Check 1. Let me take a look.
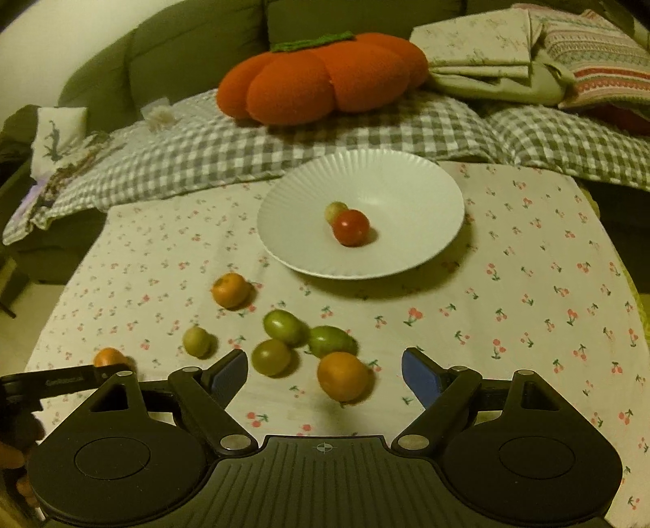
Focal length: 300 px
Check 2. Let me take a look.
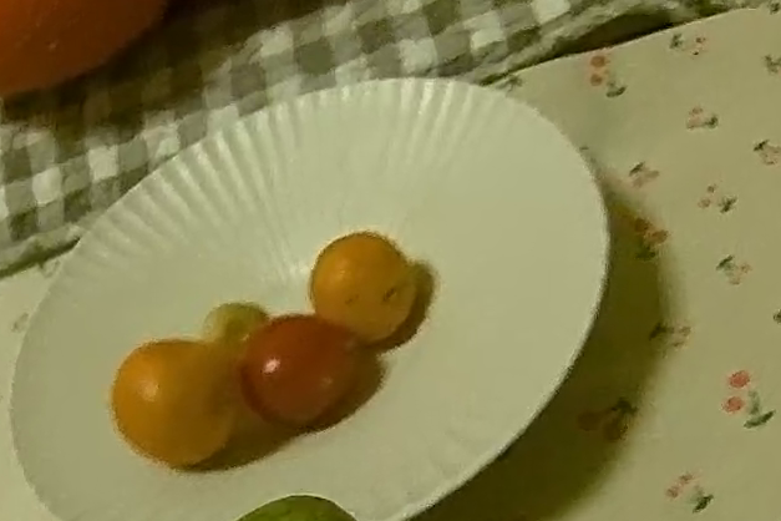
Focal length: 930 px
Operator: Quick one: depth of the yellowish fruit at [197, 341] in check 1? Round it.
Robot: 25 centimeters.
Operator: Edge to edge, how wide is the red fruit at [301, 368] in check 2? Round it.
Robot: About 4 centimeters, judging by the image.
